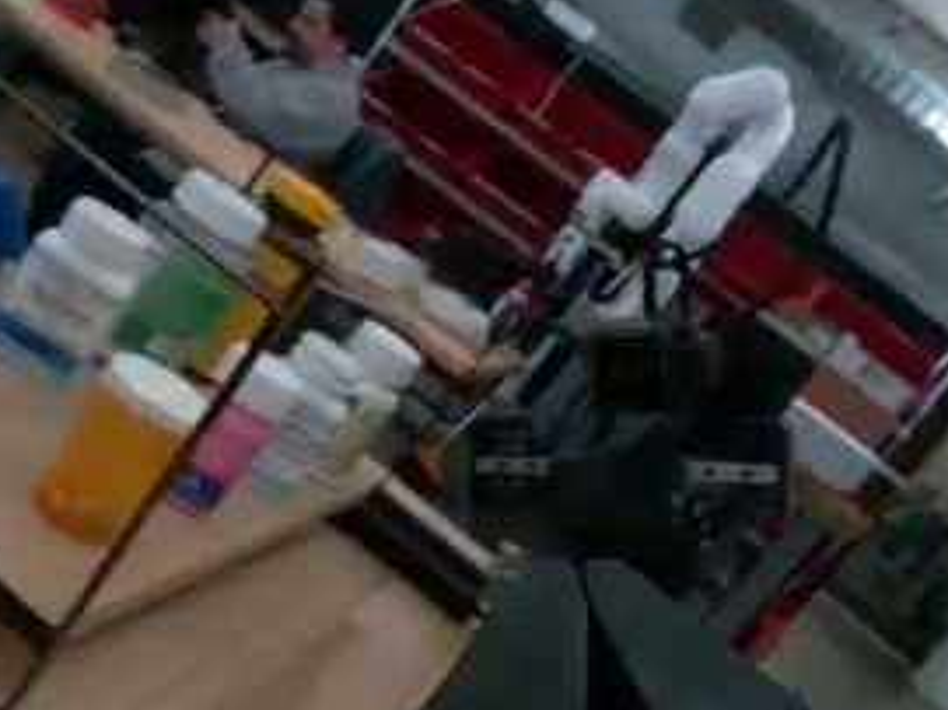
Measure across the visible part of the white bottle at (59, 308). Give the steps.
Real size: about 8.6 cm
Endpoints: (28, 368), (111, 210)
Apparent size = sqrt((111 - 28)^2 + (368 - 210)^2) = 178 px
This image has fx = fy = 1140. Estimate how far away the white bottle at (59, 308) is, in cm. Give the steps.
Distance from the camera = focal length * real size / apparent size = 1140 * 8.6 / 178 = 55.1 cm
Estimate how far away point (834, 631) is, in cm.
489.9
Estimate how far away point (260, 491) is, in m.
0.611
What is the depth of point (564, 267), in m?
2.556
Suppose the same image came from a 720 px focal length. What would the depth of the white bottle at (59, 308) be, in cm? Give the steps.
Distance from the camera = focal length * real size / apparent size = 720 * 8.6 / 178 = 34.8 cm
